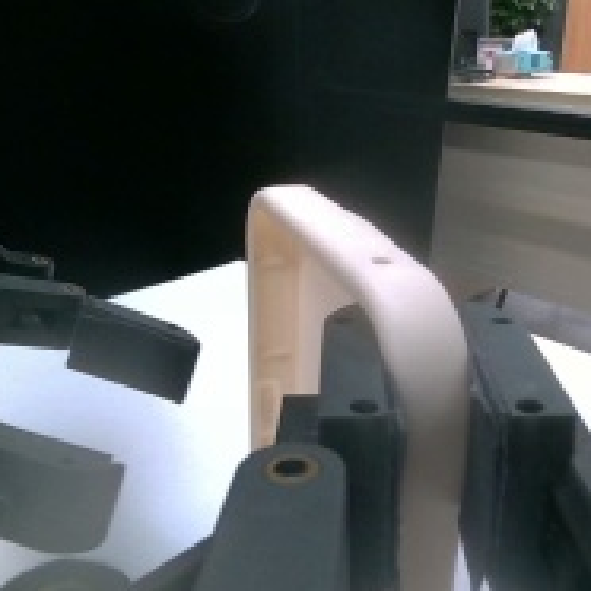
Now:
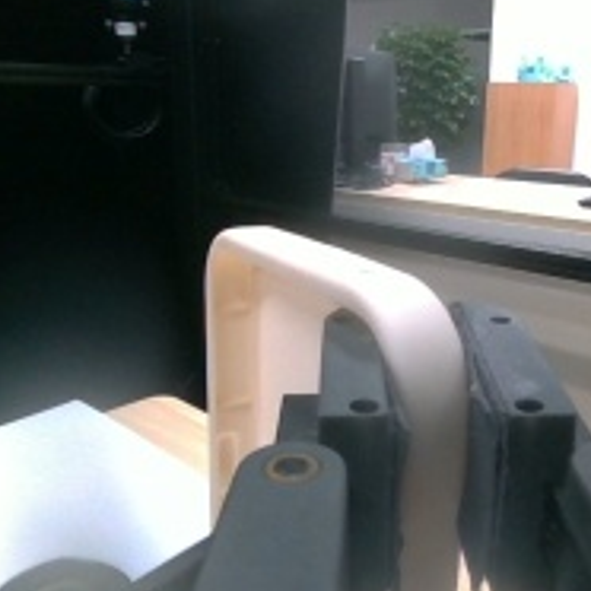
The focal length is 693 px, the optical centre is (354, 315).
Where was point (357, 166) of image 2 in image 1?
[452, 62]
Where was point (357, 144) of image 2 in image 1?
[452, 38]
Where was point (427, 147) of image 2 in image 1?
[529, 39]
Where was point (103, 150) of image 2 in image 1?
[202, 36]
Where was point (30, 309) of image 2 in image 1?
[133, 202]
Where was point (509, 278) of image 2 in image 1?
out of view
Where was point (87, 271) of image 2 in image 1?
[187, 165]
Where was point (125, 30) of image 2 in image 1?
out of view
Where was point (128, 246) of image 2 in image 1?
[227, 139]
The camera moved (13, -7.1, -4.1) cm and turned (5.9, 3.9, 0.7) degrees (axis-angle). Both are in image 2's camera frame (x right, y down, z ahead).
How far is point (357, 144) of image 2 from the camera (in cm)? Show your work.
Match in image 1: (452, 38)
Lens distortion: small
Without the rotation = (452, 38) rotated by (-5.9, -3.9, -0.7) degrees = (399, 119)
Parallax in x = 399 - 357 = 42 px
Pixels from centre = 399 - 354 = 45 px
Depth = (focal length * move right - pixels from centre * move ahead) / parallax = (693 * 13 - 45 * (-4.1)) / 42 = (9009 - (-184.5)) / 42 = 9193.5 / 42 = 218.9 cm
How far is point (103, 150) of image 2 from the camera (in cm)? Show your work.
Match in image 1: (202, 36)
Lens distortion: small
Without the rotation = (202, 36) rotated by (-5.9, -3.9, -0.7) degrees = (155, 114)
Parallax in x = 155 - 103 = 52 px
Pixels from centre = 155 - 354 = -199 px
Depth = (focal length * move right - pixels from centre * move ahead) / parallax = (693 * 13 - (-199) * (-4.1)) / 52 = (9009 - 815.9) / 52 = 8193.1 / 52 = 157.6 cm
